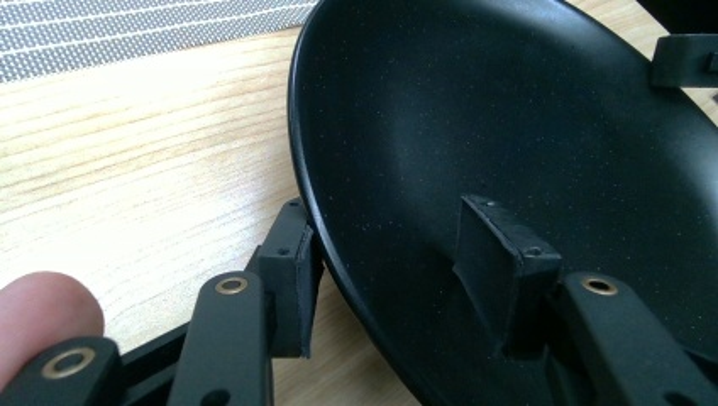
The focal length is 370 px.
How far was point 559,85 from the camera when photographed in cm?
19.3

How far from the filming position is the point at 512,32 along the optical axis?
189 millimetres

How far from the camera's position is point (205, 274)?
0.407 feet

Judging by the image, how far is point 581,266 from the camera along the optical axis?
5.79 inches

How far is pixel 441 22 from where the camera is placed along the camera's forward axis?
0.17 m

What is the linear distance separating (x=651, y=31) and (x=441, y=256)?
0.35 metres

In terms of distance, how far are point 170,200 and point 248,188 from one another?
2.7cm

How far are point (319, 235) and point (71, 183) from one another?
0.322ft

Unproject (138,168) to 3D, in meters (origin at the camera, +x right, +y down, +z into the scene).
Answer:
(-0.080, -0.013, 0.132)

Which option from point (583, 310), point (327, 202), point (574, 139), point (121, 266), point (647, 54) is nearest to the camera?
point (583, 310)

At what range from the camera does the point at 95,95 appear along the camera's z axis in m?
0.14

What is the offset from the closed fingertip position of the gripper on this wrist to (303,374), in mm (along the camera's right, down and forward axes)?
(-28, 48, 6)

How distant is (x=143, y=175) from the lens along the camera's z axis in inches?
5.18

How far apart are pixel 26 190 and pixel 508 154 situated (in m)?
0.19

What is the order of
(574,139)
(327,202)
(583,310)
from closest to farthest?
(583,310)
(327,202)
(574,139)

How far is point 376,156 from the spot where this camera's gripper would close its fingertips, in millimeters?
27

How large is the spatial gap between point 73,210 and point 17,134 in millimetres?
35

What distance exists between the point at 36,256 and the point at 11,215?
1.6cm

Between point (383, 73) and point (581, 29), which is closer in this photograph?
point (383, 73)

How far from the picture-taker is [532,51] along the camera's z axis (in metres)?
0.19

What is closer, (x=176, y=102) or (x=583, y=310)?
(x=583, y=310)

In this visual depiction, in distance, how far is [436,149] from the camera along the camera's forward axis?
0.15 m

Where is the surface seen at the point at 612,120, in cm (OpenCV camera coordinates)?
(13.1, -4.3, 18.8)

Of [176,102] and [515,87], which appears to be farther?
[515,87]

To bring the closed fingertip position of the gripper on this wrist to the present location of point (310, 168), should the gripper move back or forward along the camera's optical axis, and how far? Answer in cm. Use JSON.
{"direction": "back", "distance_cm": 2.3}

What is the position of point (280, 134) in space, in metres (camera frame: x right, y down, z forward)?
(-0.034, -0.029, 0.157)

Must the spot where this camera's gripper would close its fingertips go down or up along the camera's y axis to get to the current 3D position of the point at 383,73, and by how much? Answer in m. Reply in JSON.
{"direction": "up", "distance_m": 0.060}
